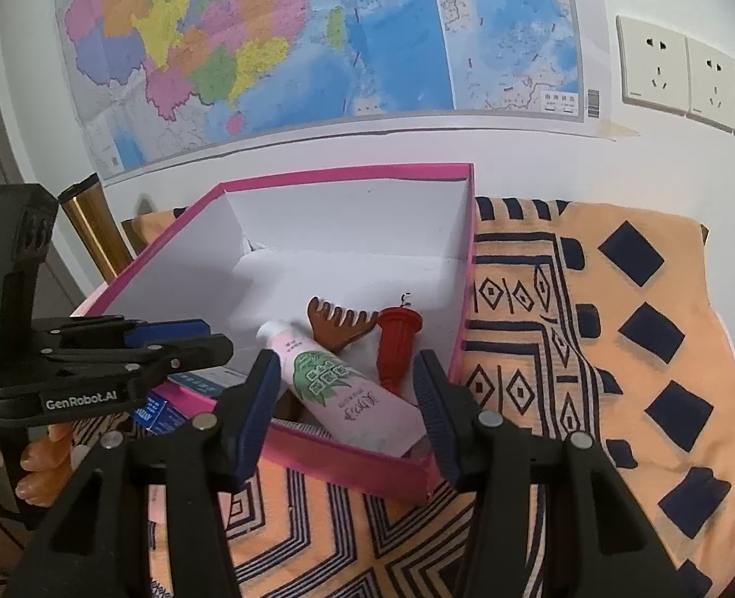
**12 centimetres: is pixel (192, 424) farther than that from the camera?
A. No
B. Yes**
A

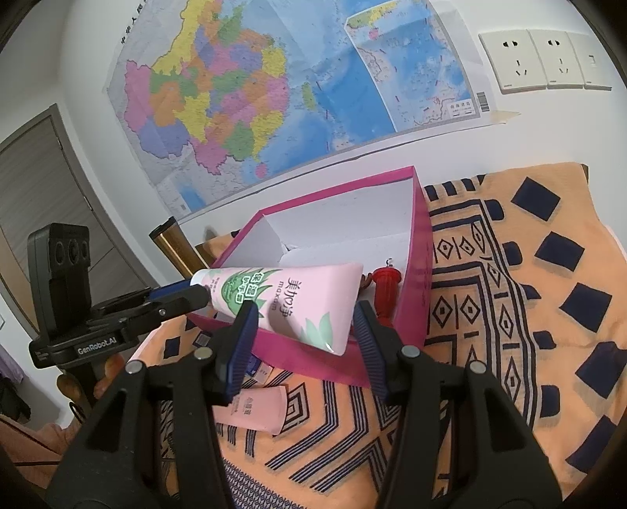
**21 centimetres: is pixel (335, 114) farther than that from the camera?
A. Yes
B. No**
A

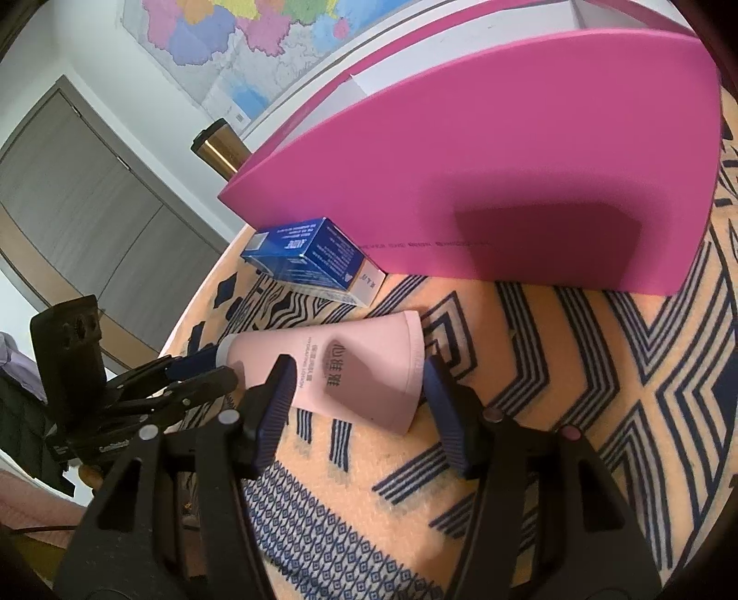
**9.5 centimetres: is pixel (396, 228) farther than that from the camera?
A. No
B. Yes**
B

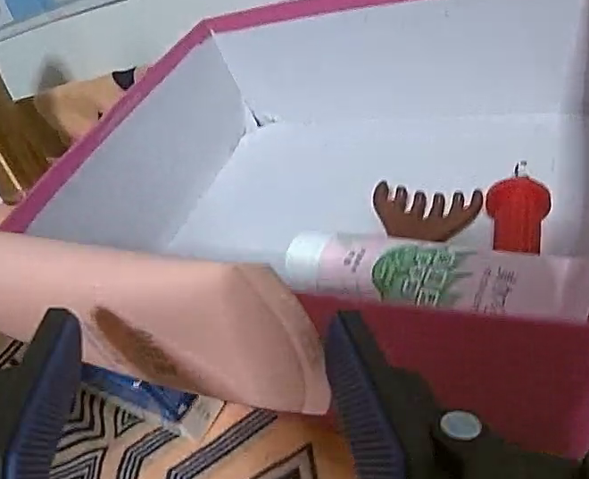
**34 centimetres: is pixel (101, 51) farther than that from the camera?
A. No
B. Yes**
B

